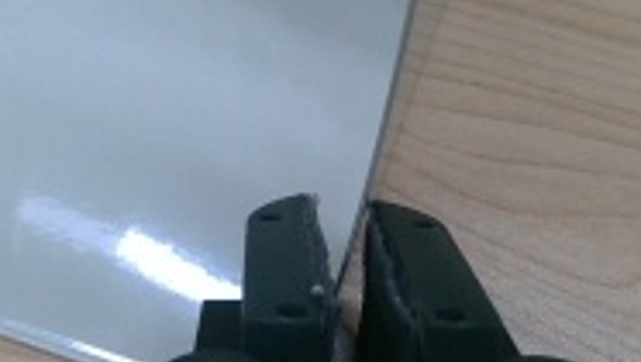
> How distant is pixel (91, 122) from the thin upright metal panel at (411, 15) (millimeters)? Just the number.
66
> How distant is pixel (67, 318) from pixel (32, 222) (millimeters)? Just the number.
19
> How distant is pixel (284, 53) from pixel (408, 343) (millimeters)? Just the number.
81
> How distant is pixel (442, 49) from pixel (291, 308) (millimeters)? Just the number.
84
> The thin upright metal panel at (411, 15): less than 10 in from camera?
Yes.
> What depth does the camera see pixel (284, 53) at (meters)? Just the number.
0.144
